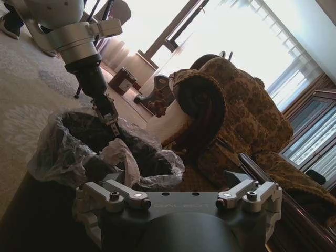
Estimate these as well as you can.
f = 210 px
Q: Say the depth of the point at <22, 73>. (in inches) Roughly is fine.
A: 44 in
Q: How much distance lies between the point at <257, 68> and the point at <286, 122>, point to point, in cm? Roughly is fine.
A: 207 cm
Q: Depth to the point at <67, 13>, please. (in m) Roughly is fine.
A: 0.33 m
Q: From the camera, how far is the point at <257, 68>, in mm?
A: 3456 mm
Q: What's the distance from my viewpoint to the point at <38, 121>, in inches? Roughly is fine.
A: 35 in
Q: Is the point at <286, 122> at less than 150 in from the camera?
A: yes
